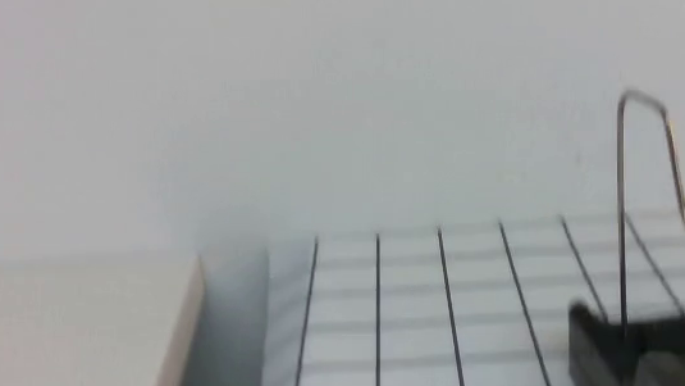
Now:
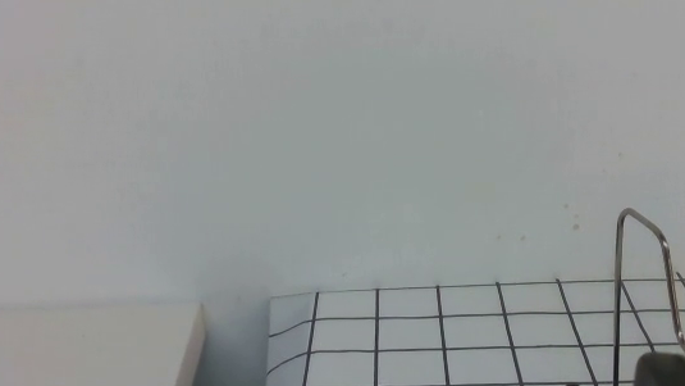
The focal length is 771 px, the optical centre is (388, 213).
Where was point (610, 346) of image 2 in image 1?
[617, 276]
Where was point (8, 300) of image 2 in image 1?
[1, 260]
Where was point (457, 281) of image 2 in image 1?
[459, 221]
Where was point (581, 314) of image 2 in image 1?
[586, 247]
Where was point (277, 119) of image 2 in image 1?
[265, 58]
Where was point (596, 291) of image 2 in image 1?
[600, 224]
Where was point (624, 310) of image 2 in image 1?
[628, 240]
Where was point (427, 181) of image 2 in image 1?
[422, 118]
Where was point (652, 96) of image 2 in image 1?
[650, 17]
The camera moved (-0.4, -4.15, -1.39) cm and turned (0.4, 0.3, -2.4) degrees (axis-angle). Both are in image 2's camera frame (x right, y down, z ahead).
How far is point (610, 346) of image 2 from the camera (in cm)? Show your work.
In image 1: (617, 276)
Lens distortion: small
With the camera's turn undone = (617, 276) rotated by (-0.4, -0.3, 2.4) degrees = (610, 291)
Parallax in y = 291 − 346 = -55 px
Pixels from centre = 291 − 213 = 78 px
Depth = (focal length × move down − pixels from centre × move ahead) / parallax = (771 × (-4.15) − 78 × (-1.39)) / (-55) = (-3199.65 − (-108.42)) / (-55) = -3091.23 / (-55) = 56.2 cm
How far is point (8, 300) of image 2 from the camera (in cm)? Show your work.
In image 1: (1, 260)
Lens distortion: small
With the camera's turn undone = (1, 260) rotated by (-0.4, -0.3, 2.4) degrees = (-6, 249)
Parallax in y = 249 − 300 = -51 px
Pixels from centre = 249 − 213 = 36 px
Depth = (focal length × move down − pixels from centre × move ahead) / parallax = (771 × (-4.15) − 36 × (-1.39)) / (-51) = (-3199.65 − (-50.04)) / (-51) = -3149.61 / (-51) = 61.8 cm
